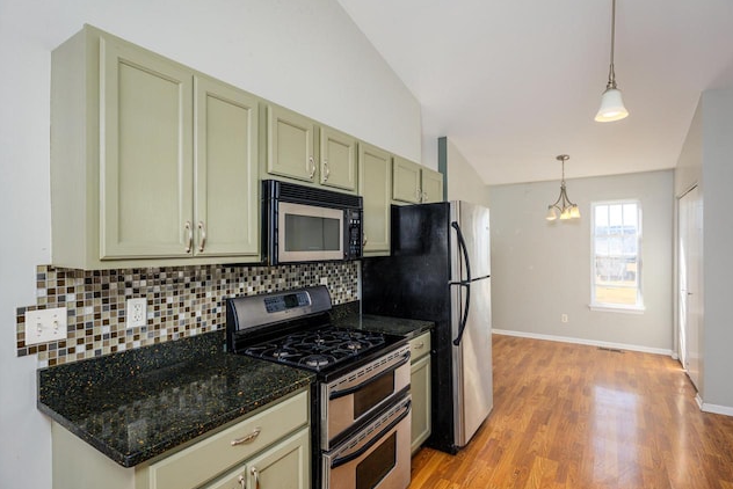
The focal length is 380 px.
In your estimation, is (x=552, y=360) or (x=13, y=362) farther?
(x=552, y=360)

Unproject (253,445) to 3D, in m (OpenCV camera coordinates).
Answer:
(-0.40, 0.71, 1.35)

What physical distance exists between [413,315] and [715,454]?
7.48 feet

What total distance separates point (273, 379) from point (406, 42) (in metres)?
2.74

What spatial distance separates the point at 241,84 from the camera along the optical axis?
6.90ft

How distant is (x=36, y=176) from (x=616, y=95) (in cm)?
278

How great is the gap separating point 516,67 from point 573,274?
356 cm

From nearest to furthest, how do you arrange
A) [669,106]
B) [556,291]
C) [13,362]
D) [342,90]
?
[13,362], [342,90], [669,106], [556,291]

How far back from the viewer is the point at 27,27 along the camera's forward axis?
1.33 meters

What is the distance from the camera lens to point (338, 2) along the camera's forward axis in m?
2.80

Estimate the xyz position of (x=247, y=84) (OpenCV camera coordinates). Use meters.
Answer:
(-0.67, -0.90, 2.14)

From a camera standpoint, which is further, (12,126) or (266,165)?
(266,165)

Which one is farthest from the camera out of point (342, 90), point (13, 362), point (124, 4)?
point (342, 90)

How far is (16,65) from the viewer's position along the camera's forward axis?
131 centimetres

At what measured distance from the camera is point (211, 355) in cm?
186

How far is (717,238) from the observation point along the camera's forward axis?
3.25 metres

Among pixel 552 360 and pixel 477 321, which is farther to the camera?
pixel 552 360

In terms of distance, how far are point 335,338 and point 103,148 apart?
144 cm

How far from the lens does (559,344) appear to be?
552cm

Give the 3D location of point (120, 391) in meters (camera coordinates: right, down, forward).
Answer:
(-0.91, 0.54, 1.41)

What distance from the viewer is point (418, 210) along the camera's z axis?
280 centimetres

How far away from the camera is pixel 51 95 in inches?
54.0

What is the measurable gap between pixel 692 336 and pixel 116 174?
4.91 meters
